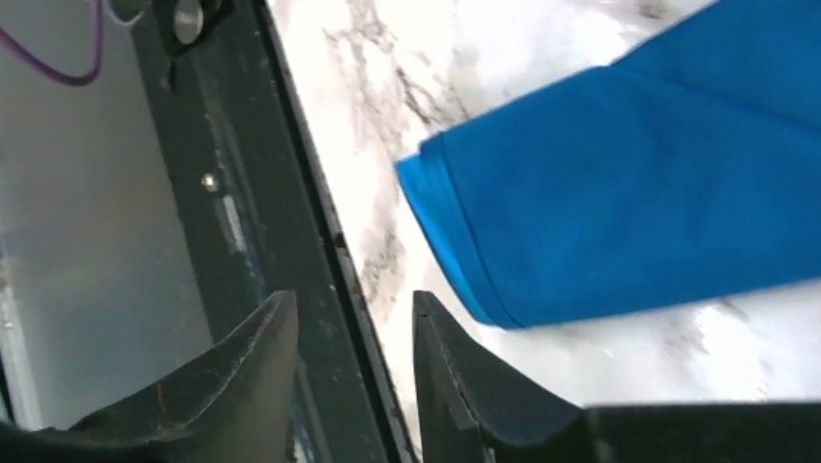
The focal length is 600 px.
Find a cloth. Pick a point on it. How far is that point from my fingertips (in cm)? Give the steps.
Where the fingertips would meet: pixel (353, 305), depth ~ 14.9 cm
Cloth: pixel (687, 170), depth ~ 18.1 cm
Forward = object depth - fingertip depth = 18.1 - 14.9 = 3.2 cm
Right of the fingertips ~ 10.0 cm
Down from the fingertips ~ -3.7 cm
Total distance = sqrt(forward**2 + right**2 + down**2) = sqrt(3.2**2 + 10.0**2 + (-3.7)**2) = 11.1 cm
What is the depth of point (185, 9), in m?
0.370
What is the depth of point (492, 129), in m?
0.213
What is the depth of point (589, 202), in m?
0.197
